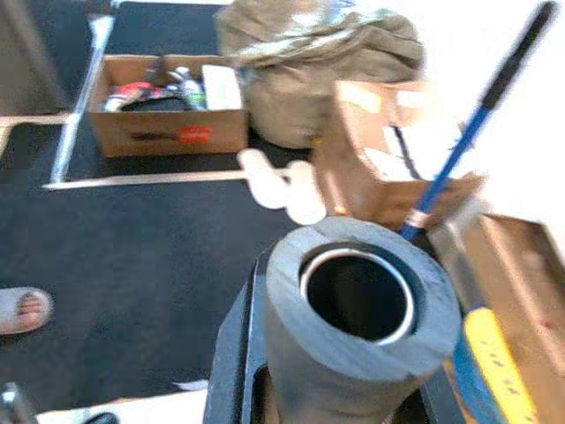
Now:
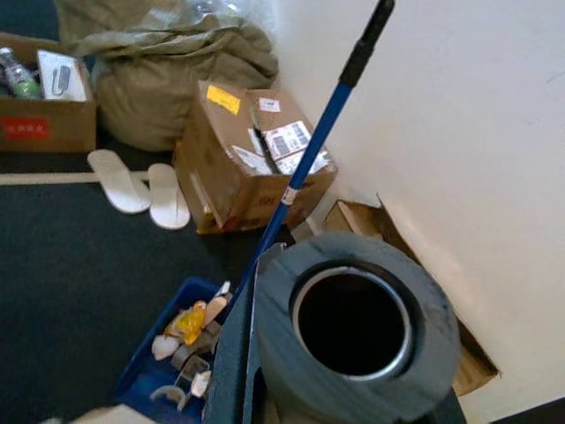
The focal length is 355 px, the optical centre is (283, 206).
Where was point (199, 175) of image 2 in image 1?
[336, 175]
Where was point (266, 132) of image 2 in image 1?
[403, 129]
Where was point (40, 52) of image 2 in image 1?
[204, 68]
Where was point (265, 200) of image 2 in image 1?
[398, 205]
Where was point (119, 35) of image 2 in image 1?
[265, 46]
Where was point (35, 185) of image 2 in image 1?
[199, 182]
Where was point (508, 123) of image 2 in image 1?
out of view
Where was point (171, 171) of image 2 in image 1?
[311, 169]
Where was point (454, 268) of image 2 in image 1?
out of view
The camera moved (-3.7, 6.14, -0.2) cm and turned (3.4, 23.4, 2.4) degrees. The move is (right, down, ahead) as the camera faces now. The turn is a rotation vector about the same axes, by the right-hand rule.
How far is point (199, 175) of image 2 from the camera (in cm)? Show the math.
In image 1: (336, 175)
Lens distortion: small
Without the rotation = (336, 175) rotated by (-3.4, -23.4, -2.4) degrees = (188, 197)
Disparity in y = 197 − 175 = 22 px
Pixels from centre = 197 − 206 = -9 px
Depth = (focal length × move down − pixels from centre × move ahead) / disparity = (355 × 6.14 − (-9) × (-0.2)) / 22 = (2179.7 − 1.8) / 22 = 2177.9 / 22 = 99.0 cm
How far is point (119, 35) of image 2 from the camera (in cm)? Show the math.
In image 1: (265, 46)
Lens distortion: small
Without the rotation = (265, 46) rotated by (-3.4, -23.4, -2.4) degrees = (103, 58)
Disparity in y = 58 − 35 = 23 px
Pixels from centre = 58 − 206 = -148 px
Depth = (focal length × move down − pixels from centre × move ahead) / disparity = (355 × 6.14 − (-148) × (-0.2)) / 23 = (2179.7 − 29.6) / 23 = 2150.1 / 23 = 93.5 cm
